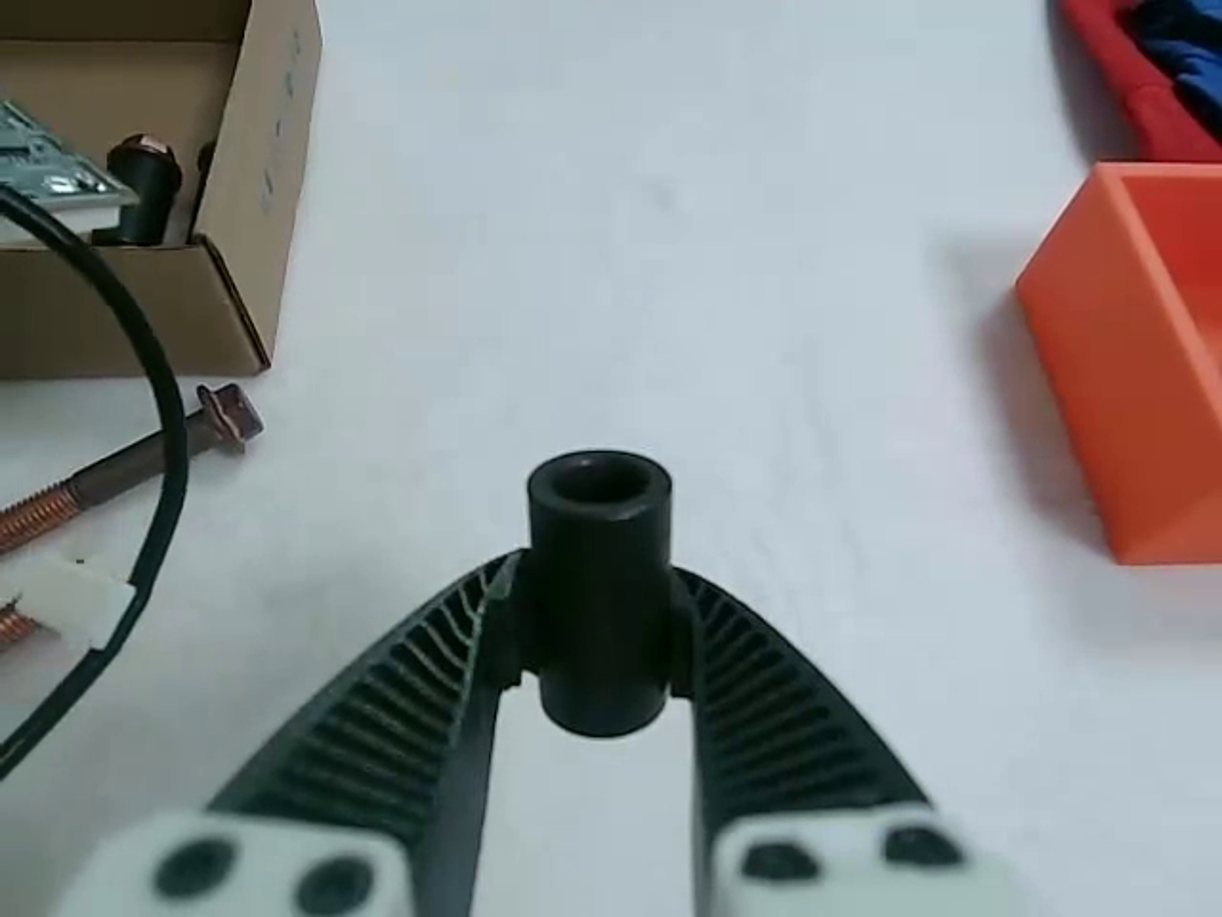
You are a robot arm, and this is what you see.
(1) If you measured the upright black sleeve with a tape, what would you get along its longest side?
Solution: About 1.7in.
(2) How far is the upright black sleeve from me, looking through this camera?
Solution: About 4.6in.
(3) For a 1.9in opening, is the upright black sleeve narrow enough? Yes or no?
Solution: Yes.
